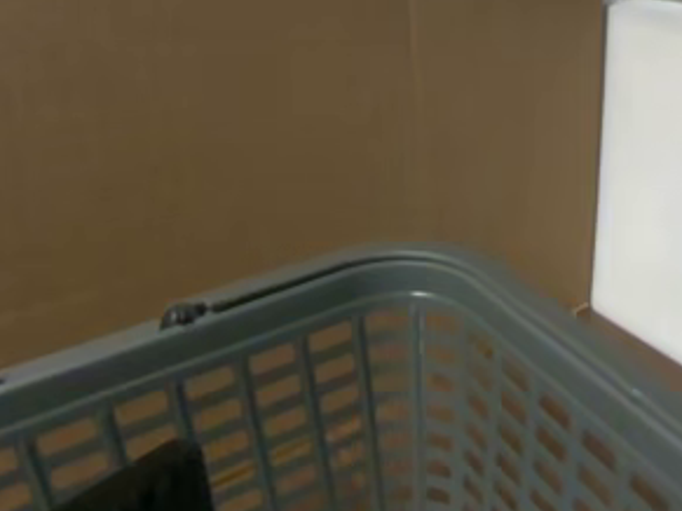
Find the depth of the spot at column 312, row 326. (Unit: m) 0.460 m
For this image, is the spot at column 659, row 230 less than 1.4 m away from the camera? Yes
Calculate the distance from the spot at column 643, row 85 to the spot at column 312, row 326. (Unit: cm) 42.9 cm
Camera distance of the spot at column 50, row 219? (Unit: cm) 54.0 cm
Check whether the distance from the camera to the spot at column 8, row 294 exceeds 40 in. No
